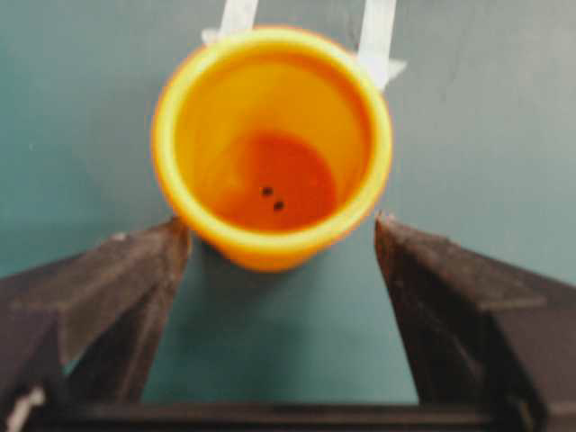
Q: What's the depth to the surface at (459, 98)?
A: Approximately 214 mm.
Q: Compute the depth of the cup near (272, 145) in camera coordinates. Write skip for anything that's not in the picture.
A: About 195 mm from the camera.
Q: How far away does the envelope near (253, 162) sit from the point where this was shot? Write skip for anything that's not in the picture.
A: skip
